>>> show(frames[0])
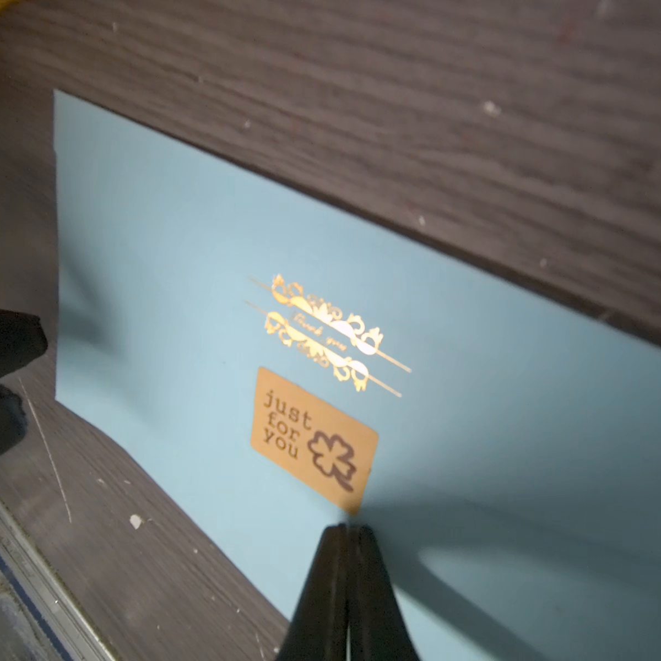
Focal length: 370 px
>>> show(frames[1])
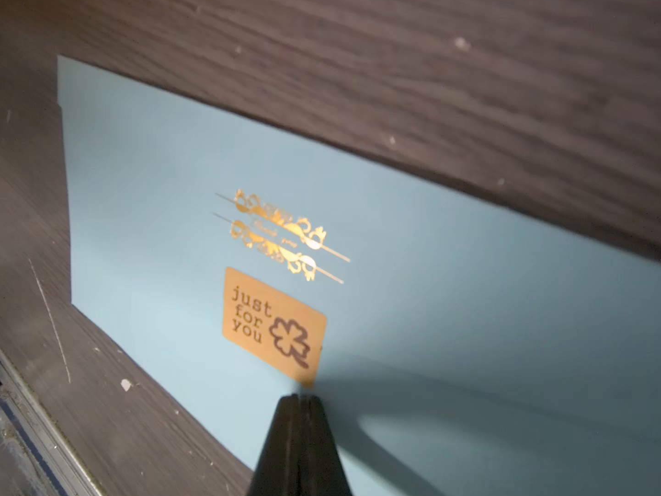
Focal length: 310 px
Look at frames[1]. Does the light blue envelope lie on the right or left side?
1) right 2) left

1) right

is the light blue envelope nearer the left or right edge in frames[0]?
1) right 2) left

1) right

